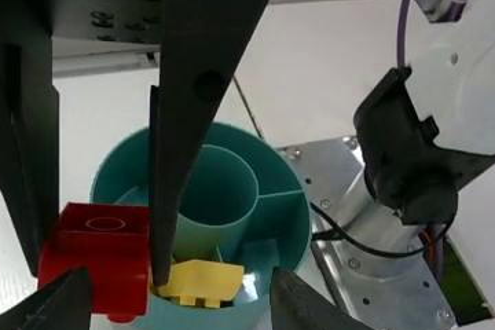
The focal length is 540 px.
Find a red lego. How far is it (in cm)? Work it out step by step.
Pixel: (98, 237)
Edge pixels: (41, 259), (149, 265)
Size in pixels = sqrt((149 - 41)^2 + (265 - 259)^2) = 108 px
True size ≈ 3.2 cm
Depth = focal length * true size / size in pixels = 540 * 3.2 / 108 = 16.0 cm
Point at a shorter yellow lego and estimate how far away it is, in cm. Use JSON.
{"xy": [205, 285], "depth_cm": 30.8}
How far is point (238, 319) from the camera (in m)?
0.345
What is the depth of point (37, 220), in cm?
15.6
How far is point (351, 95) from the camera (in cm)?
56.6
